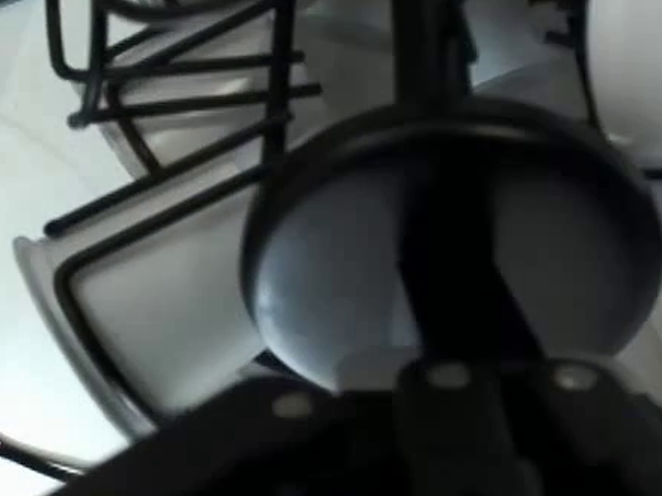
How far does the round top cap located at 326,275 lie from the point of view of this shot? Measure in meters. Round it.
0.18
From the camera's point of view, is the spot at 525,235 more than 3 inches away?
Yes
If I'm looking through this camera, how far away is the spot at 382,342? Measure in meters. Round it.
0.19
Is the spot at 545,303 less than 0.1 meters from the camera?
No
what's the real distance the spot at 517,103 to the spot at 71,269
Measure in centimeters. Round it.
9
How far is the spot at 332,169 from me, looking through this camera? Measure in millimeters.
169
